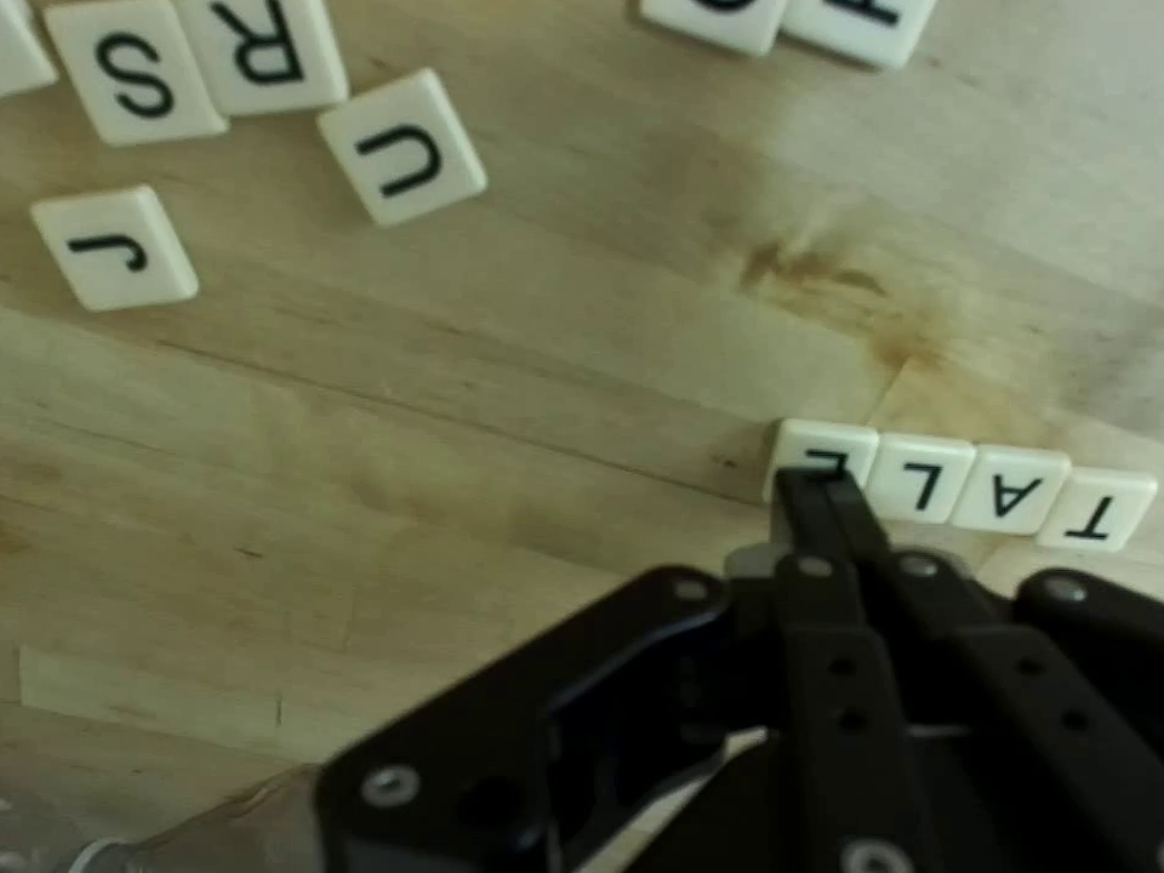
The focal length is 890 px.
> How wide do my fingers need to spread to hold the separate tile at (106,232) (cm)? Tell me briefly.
I'd estimate 1.9 centimeters.
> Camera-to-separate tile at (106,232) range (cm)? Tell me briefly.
The separate tile at (106,232) sits about 13.8 centimeters away.
